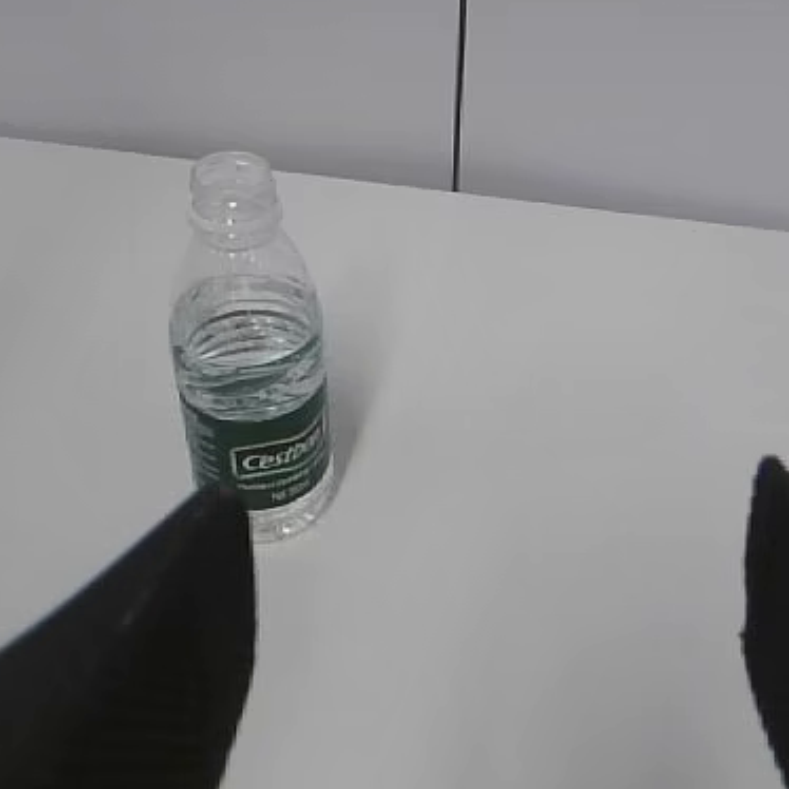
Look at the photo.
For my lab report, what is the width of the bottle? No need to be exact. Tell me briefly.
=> Probably around 59 mm.
